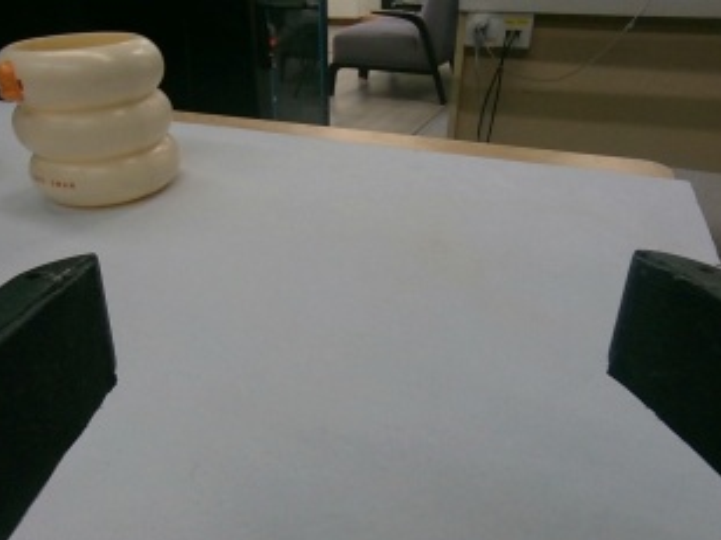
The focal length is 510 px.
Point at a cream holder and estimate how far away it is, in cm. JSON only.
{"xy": [92, 113], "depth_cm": 31.4}
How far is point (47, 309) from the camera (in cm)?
7.3
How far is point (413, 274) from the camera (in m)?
0.262
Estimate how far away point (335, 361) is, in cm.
20.7
